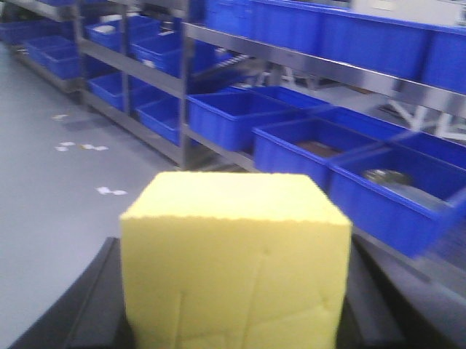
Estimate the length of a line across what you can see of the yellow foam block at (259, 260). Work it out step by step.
True span ~ 5.3 cm
Edges: (121, 260), (348, 260)
Apparent span = 348 - 121 = 227 px
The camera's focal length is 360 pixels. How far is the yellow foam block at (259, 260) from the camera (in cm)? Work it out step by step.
Depth = focal length * true span / apparent span = 360 * 5.3 / 227 = 8.4 cm
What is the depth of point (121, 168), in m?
2.094
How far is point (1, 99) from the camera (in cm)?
276.6
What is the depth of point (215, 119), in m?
1.590
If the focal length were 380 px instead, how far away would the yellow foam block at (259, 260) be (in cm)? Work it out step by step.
Depth = focal length * true span / apparent span = 380 * 5.3 / 227 = 8.9 cm
